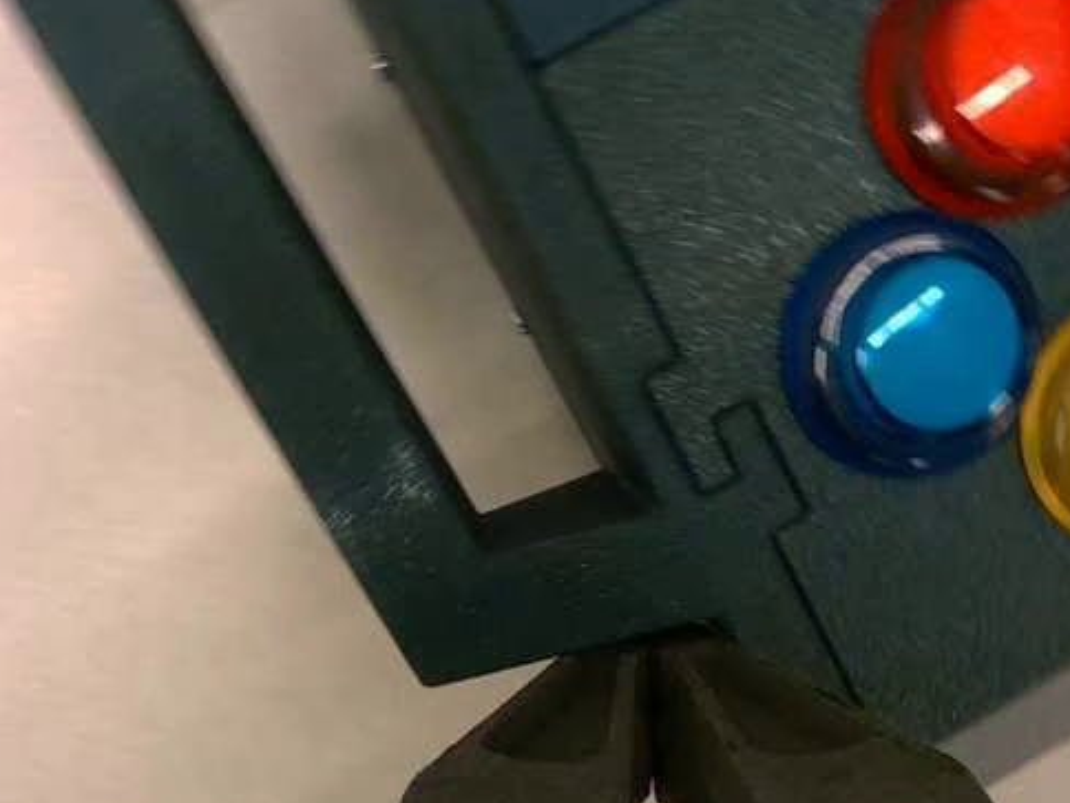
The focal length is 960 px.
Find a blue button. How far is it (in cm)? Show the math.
Pixel: (942, 343)
Opposite edges: (921, 427), (958, 258)
Span in pixels = √((958 - 921)² + (427 - 258)²) = 173 px
Actual span ≈ 2.1 cm
Distance from the camera = focal length · actual span / span in pixels = 960 · 2.1 / 173 = 11.7 cm
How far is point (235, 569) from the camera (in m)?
0.203
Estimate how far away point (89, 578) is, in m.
0.200
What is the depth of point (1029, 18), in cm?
11.0
